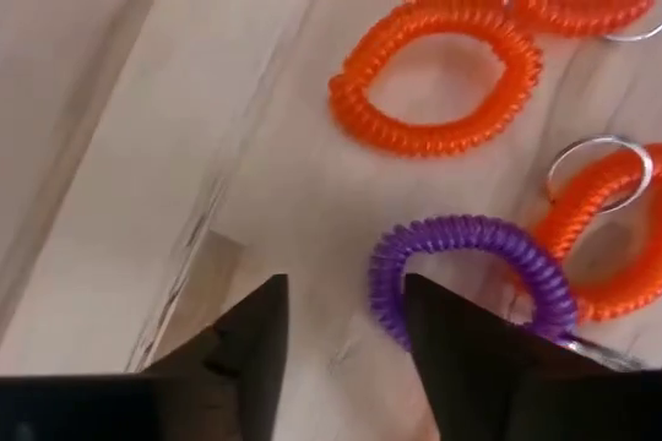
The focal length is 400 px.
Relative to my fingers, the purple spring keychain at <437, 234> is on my right.
